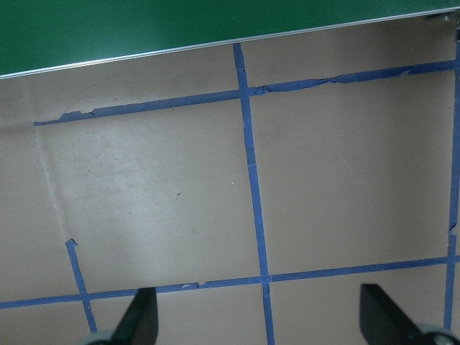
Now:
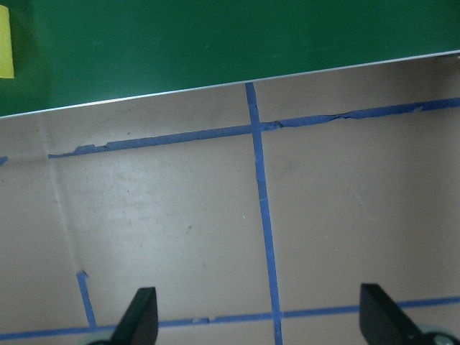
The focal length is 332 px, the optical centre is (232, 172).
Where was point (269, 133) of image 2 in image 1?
[258, 98]
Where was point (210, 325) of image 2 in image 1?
[200, 289]
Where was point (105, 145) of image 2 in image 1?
[91, 112]
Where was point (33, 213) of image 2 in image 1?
[20, 181]
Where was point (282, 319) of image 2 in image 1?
[271, 283]
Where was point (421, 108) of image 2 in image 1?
[408, 72]
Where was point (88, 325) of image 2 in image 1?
[79, 293]
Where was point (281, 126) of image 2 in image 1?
[269, 90]
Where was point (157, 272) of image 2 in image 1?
[146, 239]
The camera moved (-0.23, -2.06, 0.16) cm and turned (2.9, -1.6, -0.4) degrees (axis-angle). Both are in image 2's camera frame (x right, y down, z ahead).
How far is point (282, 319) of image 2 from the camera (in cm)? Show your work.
Same point in image 1: (271, 283)
Lens distortion: small
Without the rotation = (271, 283) rotated by (-2.9, 1.6, 0.4) degrees = (280, 303)
Disparity in y = 303 − 319 = -16 px
Pixels from centre = 303 − 172 = 131 px
Depth = (focal length × move down − pixels from centre × move ahead) ÷ disparity = (332 × (-2.06) − 131 × 0.16) ÷ (-16) = (-683.92 − 20.96) ÷ (-16) = -704.88 ÷ (-16) = 44.1 cm
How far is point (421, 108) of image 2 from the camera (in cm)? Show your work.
Same point in image 1: (408, 72)
Lens distortion: small
Without the rotation = (408, 72) rotated by (-2.9, 1.6, 0.4) degrees = (418, 90)
Disparity in y = 90 − 108 = -18 px
Pixels from centre = 90 − 172 = -82 px
Depth = (focal length × move down − pixels from centre × move ahead) ÷ disparity = (332 × (-2.06) − (-82) × 0.16) ÷ (-18) = (-683.92 − (-13.12)) ÷ (-18) = -670.8 ÷ (-18) = 37.3 cm
